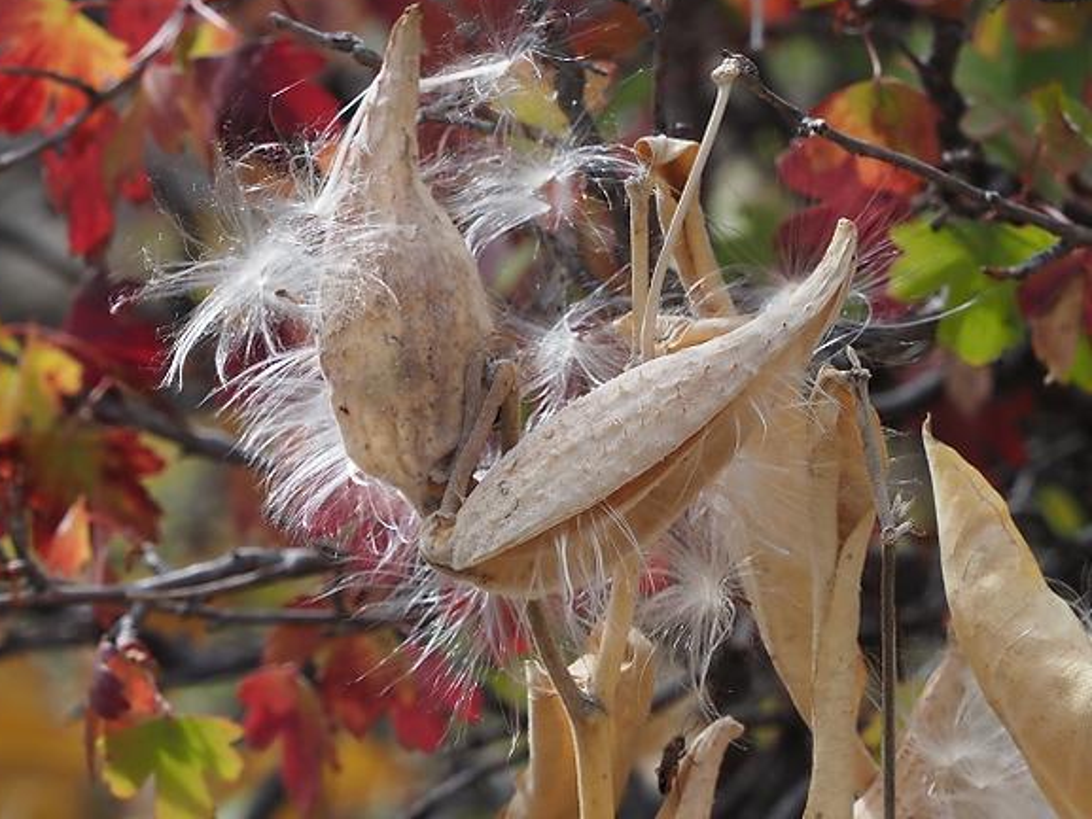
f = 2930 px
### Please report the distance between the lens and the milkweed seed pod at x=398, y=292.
44.3 centimetres

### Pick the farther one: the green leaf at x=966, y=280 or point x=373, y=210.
the green leaf at x=966, y=280

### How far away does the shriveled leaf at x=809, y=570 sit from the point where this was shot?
47.4 centimetres

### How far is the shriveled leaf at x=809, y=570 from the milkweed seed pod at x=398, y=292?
8.5 centimetres

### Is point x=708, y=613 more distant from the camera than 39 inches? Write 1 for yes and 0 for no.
0

